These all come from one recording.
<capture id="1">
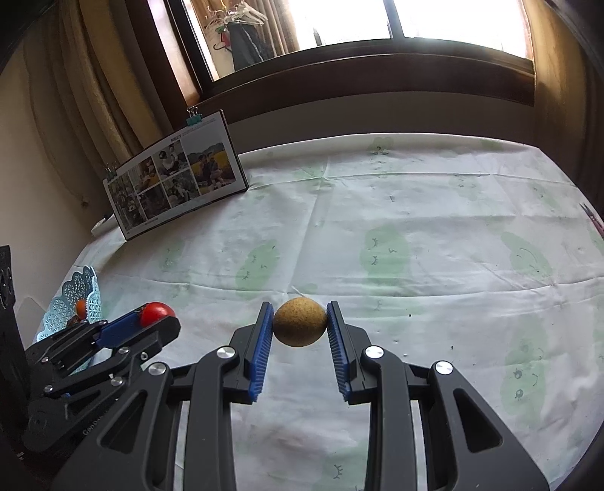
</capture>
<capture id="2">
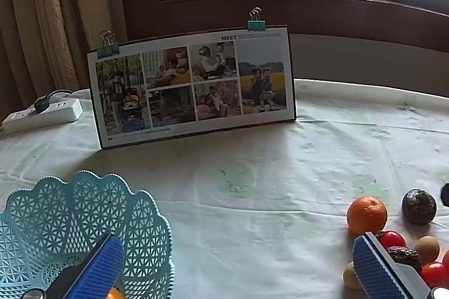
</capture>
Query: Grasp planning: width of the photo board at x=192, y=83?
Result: 0.138 m
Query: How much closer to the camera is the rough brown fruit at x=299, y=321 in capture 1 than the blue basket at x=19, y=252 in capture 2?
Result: 0.103 m
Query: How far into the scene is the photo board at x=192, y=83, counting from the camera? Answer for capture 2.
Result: 0.384 m
